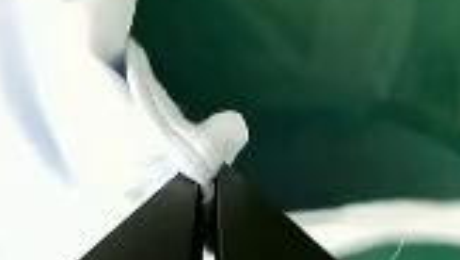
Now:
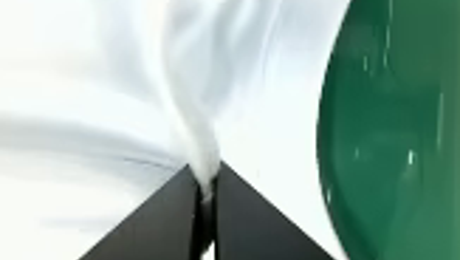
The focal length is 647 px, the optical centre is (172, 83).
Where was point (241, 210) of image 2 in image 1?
on the gripper
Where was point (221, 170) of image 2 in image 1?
on the gripper
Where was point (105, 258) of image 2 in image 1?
on the gripper
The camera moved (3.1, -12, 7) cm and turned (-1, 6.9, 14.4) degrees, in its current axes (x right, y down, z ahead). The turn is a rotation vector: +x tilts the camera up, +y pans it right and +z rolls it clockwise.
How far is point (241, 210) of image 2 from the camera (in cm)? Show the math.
Match in image 1: it moves with the camera, so can't triangulate
Estimated depth ≈ 13.3 cm
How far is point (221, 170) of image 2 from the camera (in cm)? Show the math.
Match in image 1: it moves with the camera, so can't triangulate
Estimated depth ≈ 15.8 cm
